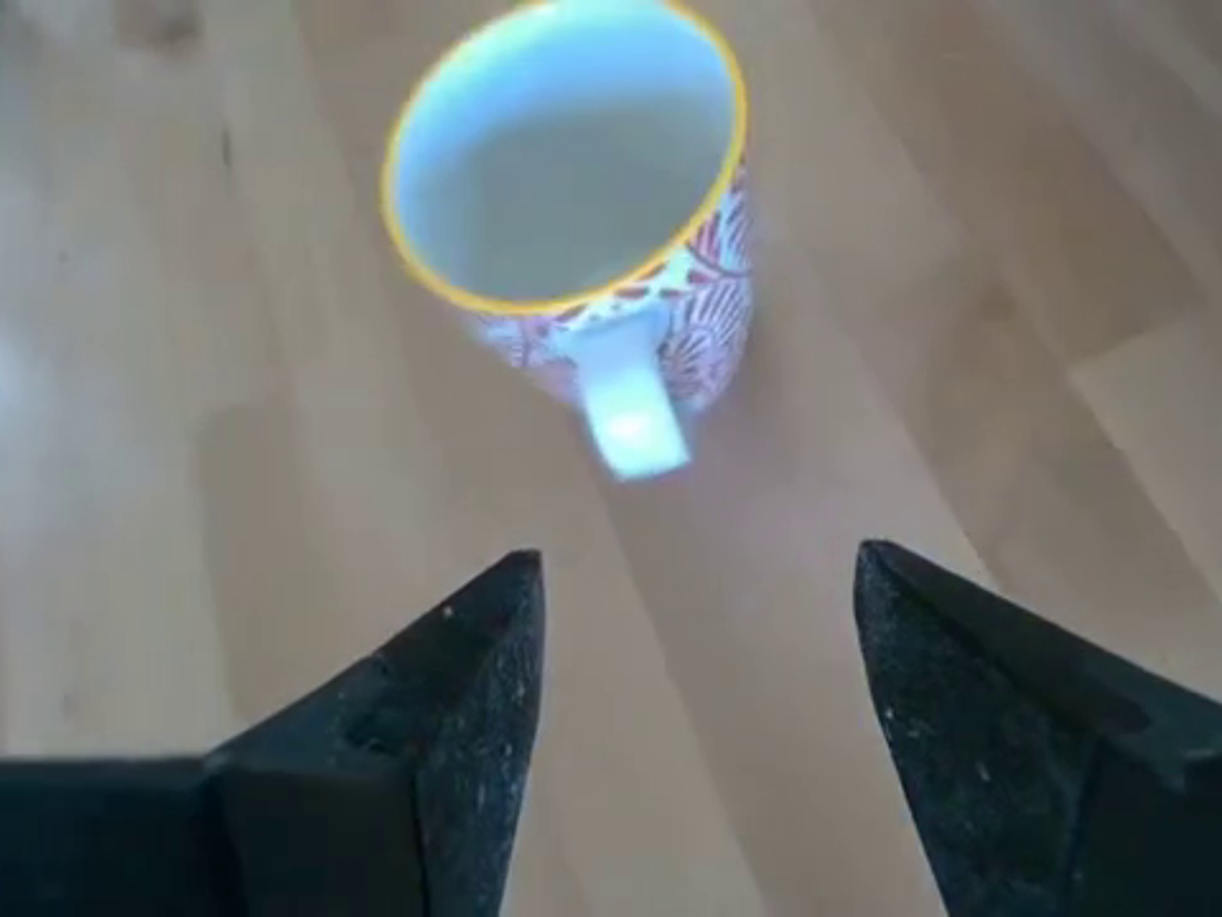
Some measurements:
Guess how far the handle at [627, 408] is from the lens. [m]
0.17

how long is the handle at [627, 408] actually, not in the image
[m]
0.03

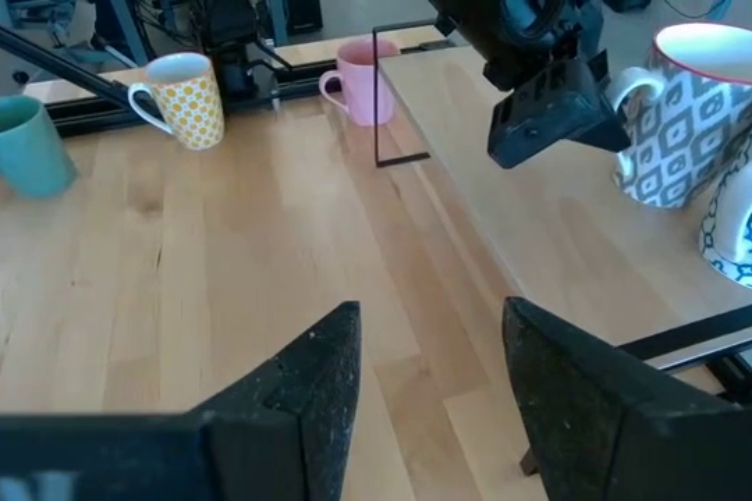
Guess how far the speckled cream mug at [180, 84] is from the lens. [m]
0.56

